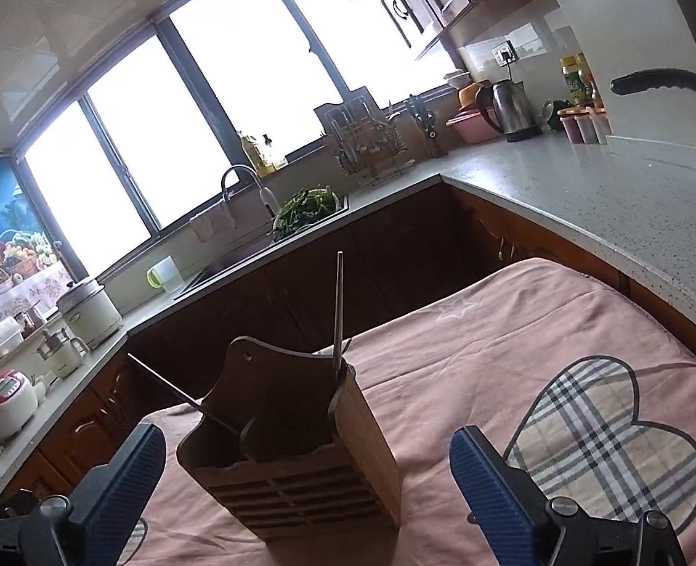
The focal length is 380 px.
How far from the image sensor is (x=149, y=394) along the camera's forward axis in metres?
1.405

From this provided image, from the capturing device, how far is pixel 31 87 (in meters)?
1.353

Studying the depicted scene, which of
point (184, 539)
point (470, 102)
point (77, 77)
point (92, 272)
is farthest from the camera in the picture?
point (92, 272)

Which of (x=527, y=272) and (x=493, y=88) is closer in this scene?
(x=527, y=272)

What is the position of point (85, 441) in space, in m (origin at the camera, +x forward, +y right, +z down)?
(0.984, -0.888, 0.526)

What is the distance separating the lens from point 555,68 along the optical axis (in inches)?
39.19

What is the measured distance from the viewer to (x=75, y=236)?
2024 millimetres

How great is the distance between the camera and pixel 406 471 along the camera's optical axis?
0.320 meters

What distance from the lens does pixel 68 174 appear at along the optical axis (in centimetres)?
188.2

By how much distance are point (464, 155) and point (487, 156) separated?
171mm

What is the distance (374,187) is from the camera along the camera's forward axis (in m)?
1.532

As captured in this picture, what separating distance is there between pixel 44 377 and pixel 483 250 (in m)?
1.824

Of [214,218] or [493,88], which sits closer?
[493,88]

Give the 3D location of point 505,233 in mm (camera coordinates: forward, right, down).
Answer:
(847, 375, -122)

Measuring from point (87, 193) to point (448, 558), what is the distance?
2.543 metres

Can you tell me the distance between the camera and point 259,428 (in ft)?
0.846

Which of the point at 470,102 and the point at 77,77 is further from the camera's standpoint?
the point at 77,77

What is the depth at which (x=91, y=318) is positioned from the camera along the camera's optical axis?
4.771 feet

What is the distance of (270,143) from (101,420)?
1.460m

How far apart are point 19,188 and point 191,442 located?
259.7 cm

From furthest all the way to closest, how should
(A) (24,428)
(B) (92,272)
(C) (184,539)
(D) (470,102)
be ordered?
(B) (92,272), (D) (470,102), (A) (24,428), (C) (184,539)

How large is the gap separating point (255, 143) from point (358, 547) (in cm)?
179.0

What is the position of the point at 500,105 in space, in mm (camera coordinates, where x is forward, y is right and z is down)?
(1181, 557, -643)
